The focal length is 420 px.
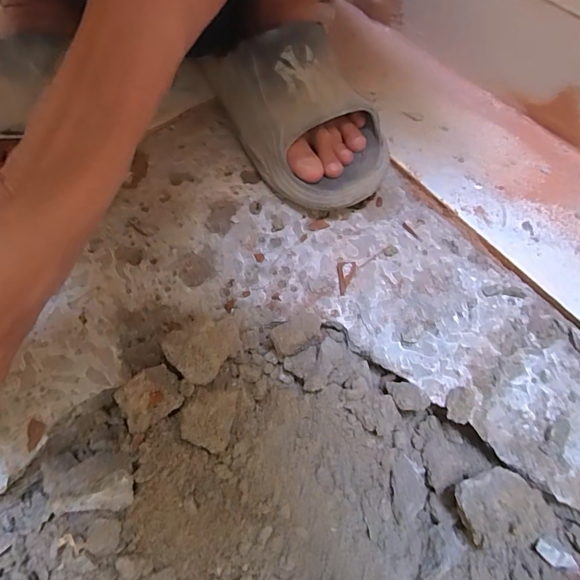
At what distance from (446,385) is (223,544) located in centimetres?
19.3

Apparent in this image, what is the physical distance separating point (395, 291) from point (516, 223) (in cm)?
13.8

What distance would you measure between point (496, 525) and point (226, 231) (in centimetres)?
29.8

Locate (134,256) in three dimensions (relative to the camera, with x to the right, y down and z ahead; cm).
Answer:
(-13.4, -2.9, 36.4)

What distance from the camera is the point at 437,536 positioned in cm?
29.1

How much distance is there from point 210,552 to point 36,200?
238 millimetres

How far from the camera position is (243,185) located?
0.403 meters

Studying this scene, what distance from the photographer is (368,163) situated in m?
0.382

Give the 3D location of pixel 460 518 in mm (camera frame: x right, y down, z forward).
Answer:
(122, 163, 304)

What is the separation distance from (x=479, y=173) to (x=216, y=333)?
300mm

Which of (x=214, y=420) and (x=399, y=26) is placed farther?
(x=399, y=26)

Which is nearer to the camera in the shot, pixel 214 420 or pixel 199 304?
pixel 214 420

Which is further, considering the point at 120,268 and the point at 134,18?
the point at 120,268

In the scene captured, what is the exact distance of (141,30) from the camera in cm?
20.9

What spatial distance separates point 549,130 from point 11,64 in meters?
0.513

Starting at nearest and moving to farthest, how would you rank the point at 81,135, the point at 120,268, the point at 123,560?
the point at 81,135 → the point at 123,560 → the point at 120,268

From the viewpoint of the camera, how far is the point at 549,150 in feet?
1.441

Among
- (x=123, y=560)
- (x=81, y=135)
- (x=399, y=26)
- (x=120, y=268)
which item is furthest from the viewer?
(x=399, y=26)

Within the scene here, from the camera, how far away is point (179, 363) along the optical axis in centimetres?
29.4

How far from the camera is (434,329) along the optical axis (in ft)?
1.135

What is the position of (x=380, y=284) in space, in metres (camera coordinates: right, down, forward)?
(0.078, -0.005, 0.362)

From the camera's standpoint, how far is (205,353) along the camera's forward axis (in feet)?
0.985

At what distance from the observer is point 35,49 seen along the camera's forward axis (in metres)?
0.348
